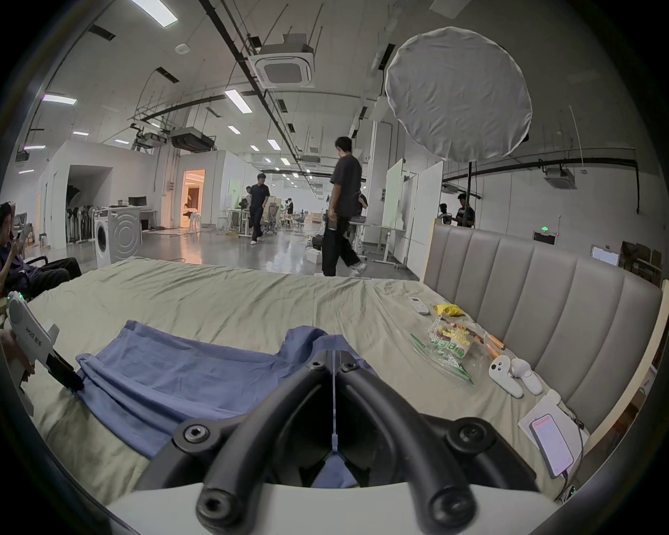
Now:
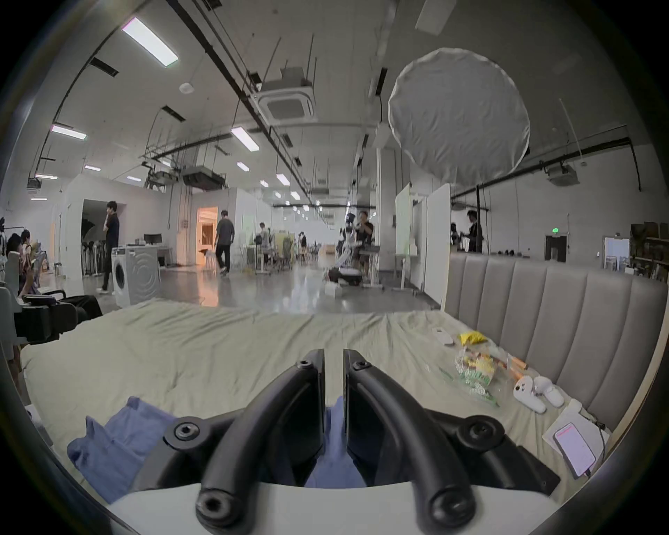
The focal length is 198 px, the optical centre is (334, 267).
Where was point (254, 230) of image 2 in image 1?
[240, 193]
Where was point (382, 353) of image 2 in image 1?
[352, 313]
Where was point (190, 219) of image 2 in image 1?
[176, 182]
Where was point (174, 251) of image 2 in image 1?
[159, 214]
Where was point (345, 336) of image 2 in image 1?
[316, 296]
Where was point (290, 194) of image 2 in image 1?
[280, 160]
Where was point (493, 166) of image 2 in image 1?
[488, 146]
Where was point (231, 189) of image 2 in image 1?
[220, 152]
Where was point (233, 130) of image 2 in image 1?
[227, 91]
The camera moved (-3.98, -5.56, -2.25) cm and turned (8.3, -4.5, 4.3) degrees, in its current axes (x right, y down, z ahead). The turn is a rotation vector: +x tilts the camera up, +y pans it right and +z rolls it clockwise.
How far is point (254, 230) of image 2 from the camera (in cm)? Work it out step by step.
Same point in image 1: (240, 193)
Lens distortion: too large to triangulate
Depth by eye: about 726.8 cm
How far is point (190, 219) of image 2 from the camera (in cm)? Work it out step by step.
Same point in image 1: (176, 182)
Lens distortion: too large to triangulate
Depth by eye: about 626.0 cm
